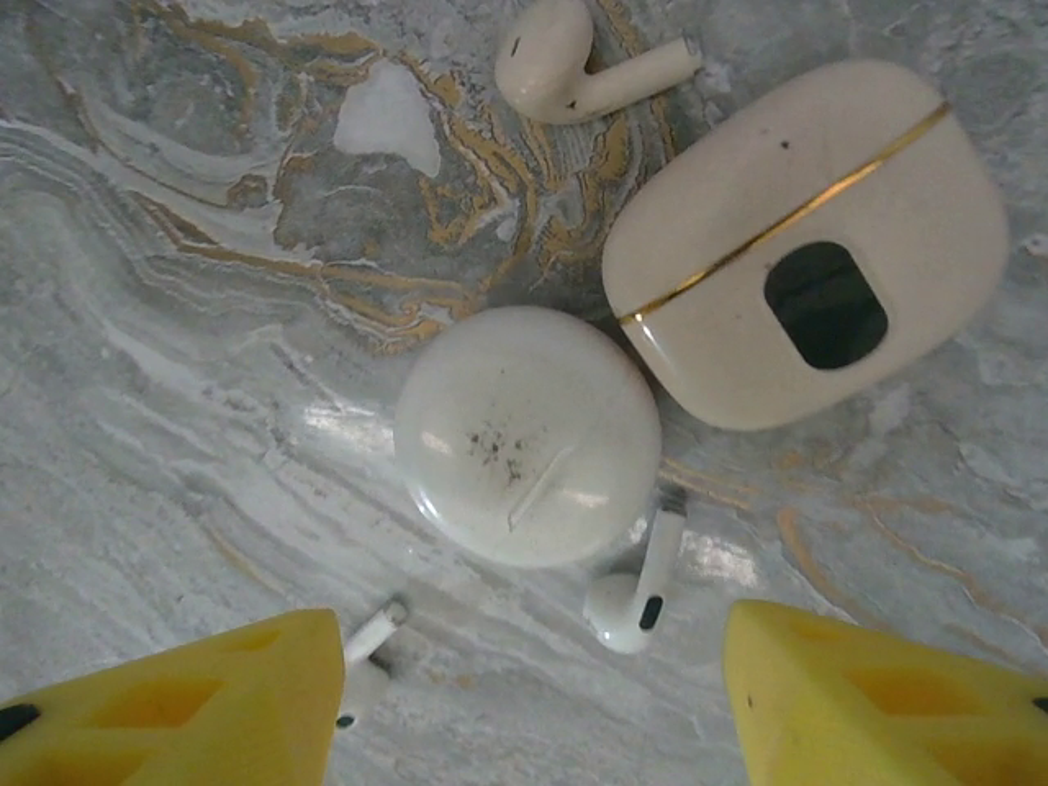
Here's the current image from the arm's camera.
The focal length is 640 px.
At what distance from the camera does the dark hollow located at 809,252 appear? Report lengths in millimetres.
86 millimetres
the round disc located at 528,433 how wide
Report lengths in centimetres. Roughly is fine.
5 centimetres
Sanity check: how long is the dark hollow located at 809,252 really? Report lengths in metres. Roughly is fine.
0.02 metres
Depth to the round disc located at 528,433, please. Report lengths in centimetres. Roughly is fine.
11 centimetres
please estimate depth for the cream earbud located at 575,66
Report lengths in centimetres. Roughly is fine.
10 centimetres
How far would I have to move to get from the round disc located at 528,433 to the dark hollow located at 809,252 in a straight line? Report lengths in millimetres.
51 millimetres
